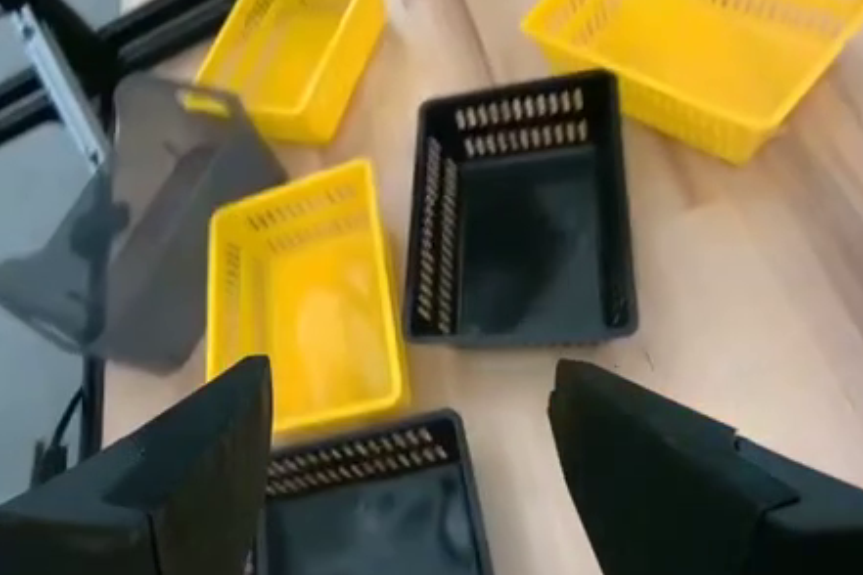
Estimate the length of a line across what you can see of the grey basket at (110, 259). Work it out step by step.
Real span ~ 21.4 cm
Edge pixels: (65, 349), (238, 102)
Apparent span = sqrt((238 - 65)**2 + (349 - 102)**2) = 302 px
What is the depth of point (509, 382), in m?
0.351
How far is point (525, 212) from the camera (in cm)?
39.0
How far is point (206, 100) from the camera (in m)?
0.462
